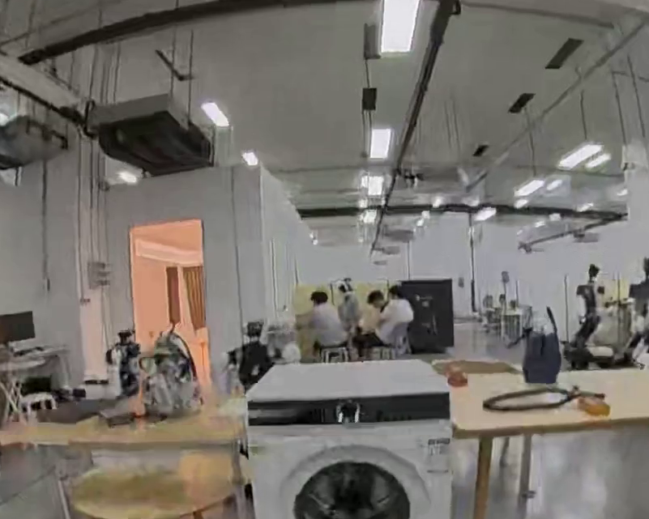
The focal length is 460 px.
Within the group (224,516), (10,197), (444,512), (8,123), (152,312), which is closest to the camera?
(444,512)

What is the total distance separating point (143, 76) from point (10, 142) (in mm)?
3052

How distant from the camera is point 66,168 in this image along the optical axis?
5.893 metres

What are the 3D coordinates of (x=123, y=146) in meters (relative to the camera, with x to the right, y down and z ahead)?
(-2.470, -1.516, 5.444)

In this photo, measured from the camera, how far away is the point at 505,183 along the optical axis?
332.22 inches

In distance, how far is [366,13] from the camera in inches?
252.12

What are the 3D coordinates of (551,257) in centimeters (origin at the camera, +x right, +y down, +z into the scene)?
(388.5, -19.0, 742.1)

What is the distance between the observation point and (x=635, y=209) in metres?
5.824

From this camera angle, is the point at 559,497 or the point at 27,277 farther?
the point at 27,277

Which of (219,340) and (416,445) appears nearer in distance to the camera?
(416,445)

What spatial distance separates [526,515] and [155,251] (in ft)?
20.383

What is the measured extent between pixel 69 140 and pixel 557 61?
25.810ft

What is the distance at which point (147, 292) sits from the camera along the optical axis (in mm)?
6636

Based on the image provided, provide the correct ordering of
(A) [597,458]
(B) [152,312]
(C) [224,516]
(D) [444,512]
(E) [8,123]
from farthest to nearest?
(B) [152,312] > (E) [8,123] > (A) [597,458] > (C) [224,516] > (D) [444,512]

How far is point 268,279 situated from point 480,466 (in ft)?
18.281

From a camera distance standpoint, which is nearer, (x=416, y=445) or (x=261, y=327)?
(x=416, y=445)

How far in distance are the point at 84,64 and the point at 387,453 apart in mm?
6613

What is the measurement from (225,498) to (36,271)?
564.9 cm

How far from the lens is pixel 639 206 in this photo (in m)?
5.729

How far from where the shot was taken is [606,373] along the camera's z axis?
1830 millimetres

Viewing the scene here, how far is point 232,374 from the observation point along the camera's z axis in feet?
8.735

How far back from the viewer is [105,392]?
11.141 feet

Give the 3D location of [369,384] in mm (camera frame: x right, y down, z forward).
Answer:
(137, 379, 1371)
